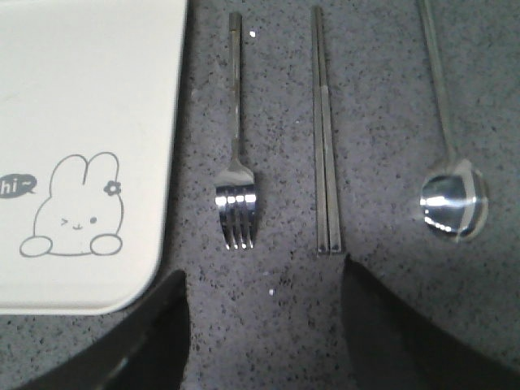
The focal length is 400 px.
Operator: Are the gripper fingertips closer than 30 cm to the spoon? (yes/no)
Robot: yes
Operator: What distance lies between the fork seen at column 236, row 198 and the tips of the gripper? Measure in cm. Roughly is fine. Answer in a sentence.
Robot: Distance is 12 cm.
